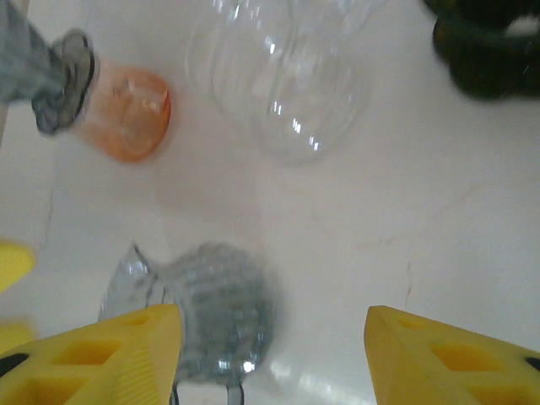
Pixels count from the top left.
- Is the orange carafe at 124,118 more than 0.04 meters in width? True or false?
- True.
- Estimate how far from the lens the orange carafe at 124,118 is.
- 31.2 centimeters.
